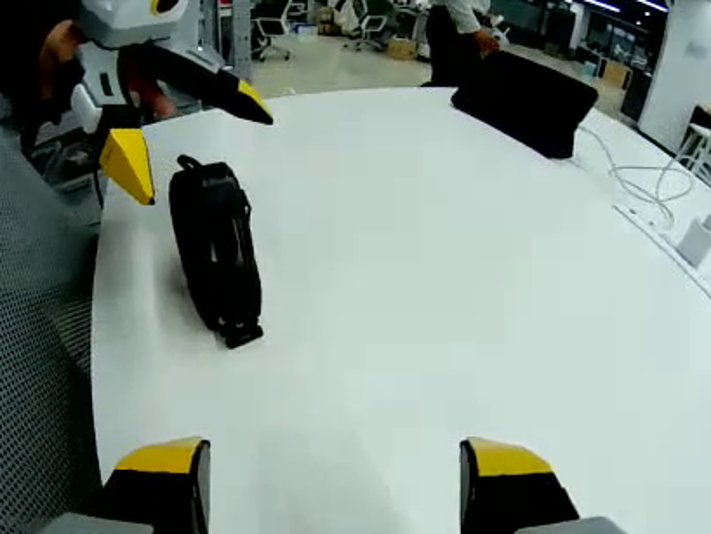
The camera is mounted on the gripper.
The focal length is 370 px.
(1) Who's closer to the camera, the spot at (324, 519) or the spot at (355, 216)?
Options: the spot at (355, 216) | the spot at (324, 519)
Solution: the spot at (324, 519)
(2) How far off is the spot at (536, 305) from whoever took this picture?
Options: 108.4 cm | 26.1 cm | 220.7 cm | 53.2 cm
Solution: 26.1 cm
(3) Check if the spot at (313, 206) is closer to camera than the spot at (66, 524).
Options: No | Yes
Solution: No
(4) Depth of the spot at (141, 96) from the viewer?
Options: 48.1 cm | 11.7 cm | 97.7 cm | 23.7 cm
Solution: 23.7 cm
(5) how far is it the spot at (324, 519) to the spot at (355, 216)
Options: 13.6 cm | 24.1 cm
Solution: 24.1 cm
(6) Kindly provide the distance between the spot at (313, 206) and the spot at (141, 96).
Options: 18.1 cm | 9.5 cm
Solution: 18.1 cm
